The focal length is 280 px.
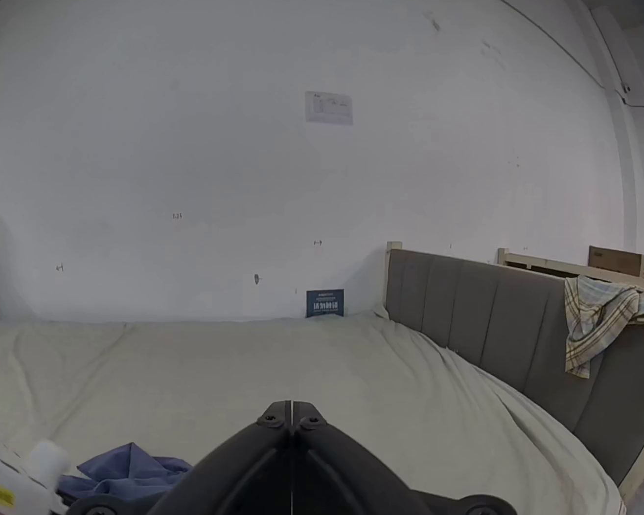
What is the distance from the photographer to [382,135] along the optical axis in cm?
127.9

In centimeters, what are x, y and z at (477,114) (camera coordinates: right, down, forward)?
(97.5, -89.5, 142.8)

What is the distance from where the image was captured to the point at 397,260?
115.0cm

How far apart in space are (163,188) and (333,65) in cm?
100.0

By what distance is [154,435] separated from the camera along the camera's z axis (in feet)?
1.260

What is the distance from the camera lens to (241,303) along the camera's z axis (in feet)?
3.832

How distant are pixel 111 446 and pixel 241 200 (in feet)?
3.293

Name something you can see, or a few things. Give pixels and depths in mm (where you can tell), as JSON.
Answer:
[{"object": "checked cloth", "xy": [602, 319]}, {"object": "shirt", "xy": [130, 469], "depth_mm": 286}, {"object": "grey padded headboard", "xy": [508, 333], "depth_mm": 550}]

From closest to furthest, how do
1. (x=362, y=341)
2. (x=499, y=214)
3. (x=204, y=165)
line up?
(x=362, y=341), (x=204, y=165), (x=499, y=214)

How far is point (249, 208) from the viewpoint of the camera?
114.9 cm

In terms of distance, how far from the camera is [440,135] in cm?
136.6

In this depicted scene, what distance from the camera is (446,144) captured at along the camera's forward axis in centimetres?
137.8

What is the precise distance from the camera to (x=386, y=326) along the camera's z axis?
3.362 ft

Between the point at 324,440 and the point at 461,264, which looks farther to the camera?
the point at 461,264

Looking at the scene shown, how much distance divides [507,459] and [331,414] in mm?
366

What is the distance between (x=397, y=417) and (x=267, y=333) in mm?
609

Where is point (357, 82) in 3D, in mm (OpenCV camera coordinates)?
(196, -874, 1225)

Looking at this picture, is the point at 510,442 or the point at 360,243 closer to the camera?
the point at 510,442
